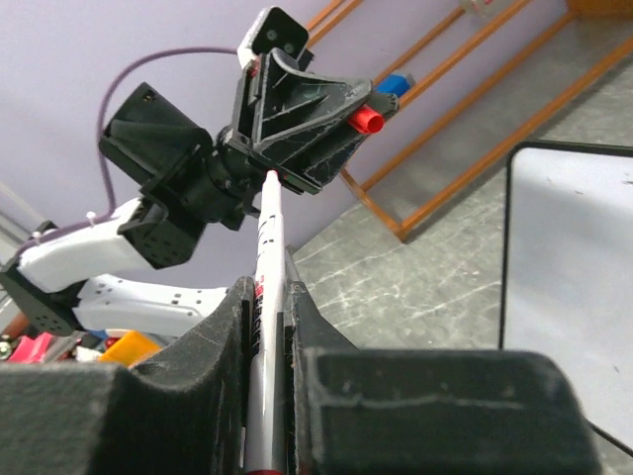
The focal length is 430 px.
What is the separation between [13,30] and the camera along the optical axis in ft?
1.965

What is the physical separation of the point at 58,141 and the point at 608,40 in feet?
2.859

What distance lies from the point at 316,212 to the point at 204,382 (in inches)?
29.31

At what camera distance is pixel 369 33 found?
26.91 inches

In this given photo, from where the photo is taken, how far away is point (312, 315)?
10.8 centimetres

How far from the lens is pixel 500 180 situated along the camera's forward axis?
607mm

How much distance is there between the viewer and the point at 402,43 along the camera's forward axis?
0.704m

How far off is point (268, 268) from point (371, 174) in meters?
0.684

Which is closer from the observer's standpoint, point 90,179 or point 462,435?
point 462,435

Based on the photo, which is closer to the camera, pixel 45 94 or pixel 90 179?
pixel 45 94

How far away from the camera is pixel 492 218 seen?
0.571 meters

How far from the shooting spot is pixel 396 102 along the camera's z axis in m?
0.247

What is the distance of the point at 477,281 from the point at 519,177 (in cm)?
20.8

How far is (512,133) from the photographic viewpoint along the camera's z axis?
0.621 metres

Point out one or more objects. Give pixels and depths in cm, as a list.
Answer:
- white marker (268, 247): 15.2 cm
- red cap (366, 121): 23.6 cm

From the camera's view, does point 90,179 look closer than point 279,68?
No

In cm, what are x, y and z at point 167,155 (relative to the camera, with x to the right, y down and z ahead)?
(-11.9, -6.5, 33.4)

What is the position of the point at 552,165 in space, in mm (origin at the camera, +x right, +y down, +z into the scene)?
(166, -51, 310)
